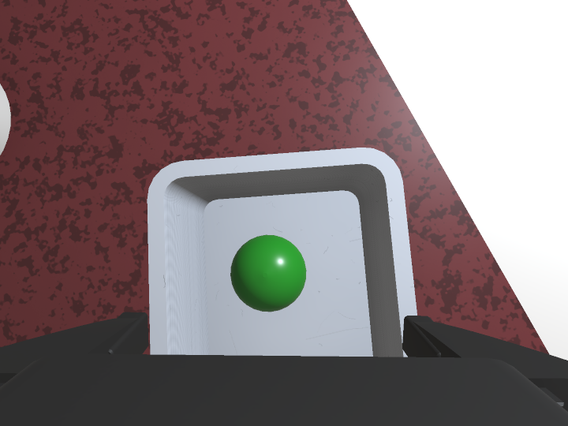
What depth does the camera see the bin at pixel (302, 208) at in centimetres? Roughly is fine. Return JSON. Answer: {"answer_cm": 20}
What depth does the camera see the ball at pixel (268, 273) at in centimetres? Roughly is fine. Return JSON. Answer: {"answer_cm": 16}
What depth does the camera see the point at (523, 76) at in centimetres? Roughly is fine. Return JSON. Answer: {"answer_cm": 21}
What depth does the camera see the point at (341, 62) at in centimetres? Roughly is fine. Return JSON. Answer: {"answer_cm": 22}
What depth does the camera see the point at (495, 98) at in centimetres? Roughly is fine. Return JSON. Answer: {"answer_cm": 21}
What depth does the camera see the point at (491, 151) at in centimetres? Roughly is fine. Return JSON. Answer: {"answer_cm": 21}
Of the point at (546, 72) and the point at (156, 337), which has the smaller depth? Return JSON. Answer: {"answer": "point at (156, 337)"}
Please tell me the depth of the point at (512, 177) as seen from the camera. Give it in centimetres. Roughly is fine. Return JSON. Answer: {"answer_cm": 21}
